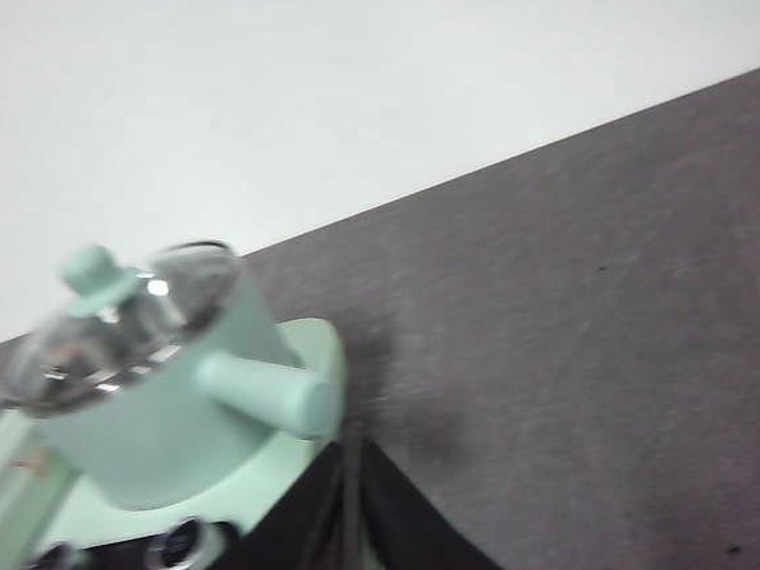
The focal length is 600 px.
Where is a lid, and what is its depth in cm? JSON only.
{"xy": [132, 318], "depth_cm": 34.8}
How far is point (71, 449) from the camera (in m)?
0.34
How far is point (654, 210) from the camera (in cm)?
49.1
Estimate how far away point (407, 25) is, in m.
0.64
